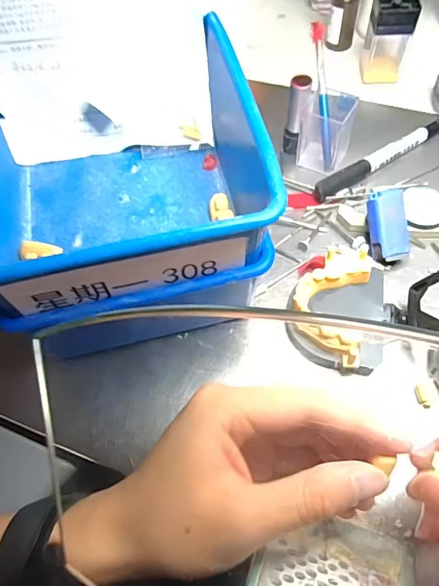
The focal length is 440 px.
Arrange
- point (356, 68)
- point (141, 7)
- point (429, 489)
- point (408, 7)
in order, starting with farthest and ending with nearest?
point (356, 68) → point (408, 7) → point (141, 7) → point (429, 489)

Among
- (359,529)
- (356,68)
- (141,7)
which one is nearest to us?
(359,529)

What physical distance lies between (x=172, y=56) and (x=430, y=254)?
22.0cm

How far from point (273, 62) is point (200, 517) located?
1.467 ft

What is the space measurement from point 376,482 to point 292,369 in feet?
0.361

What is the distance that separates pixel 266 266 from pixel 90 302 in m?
0.094

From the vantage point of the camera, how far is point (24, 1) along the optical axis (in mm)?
274

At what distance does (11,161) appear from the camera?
0.302 m

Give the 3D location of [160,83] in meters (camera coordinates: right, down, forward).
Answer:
(-0.040, -0.139, 0.306)

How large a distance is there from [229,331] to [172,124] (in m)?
0.149

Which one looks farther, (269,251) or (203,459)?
(269,251)

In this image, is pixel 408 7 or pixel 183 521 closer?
pixel 183 521

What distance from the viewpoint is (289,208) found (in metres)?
0.345

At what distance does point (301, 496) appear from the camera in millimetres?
163

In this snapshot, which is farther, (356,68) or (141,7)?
(356,68)

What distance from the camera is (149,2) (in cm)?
28.5

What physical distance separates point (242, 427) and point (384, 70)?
38.3 centimetres

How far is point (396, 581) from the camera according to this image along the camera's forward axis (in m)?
0.195

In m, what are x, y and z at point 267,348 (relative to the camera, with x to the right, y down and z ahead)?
(0.032, 0.037, 0.282)

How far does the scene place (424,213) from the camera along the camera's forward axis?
1.059 ft

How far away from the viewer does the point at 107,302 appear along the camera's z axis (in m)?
0.226

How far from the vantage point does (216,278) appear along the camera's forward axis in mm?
232

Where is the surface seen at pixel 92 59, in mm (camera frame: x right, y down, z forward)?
(-82, -150, 298)
